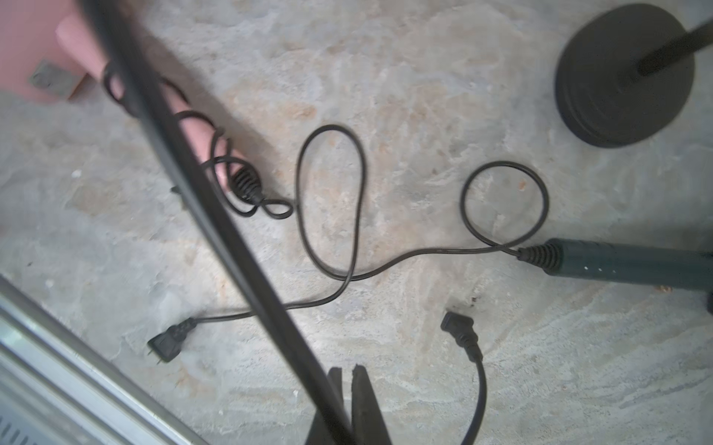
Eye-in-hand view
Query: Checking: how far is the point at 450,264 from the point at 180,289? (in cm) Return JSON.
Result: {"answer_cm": 27.9}
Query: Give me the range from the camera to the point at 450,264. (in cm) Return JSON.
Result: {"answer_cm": 25.3}
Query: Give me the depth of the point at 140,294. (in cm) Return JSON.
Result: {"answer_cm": 26.1}
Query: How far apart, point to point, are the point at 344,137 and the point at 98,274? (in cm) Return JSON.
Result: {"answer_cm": 28.6}
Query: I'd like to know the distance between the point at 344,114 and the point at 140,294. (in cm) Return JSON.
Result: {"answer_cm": 27.1}
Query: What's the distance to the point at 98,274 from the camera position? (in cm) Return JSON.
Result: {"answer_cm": 26.0}
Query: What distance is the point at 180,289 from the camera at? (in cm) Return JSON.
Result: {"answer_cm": 26.0}
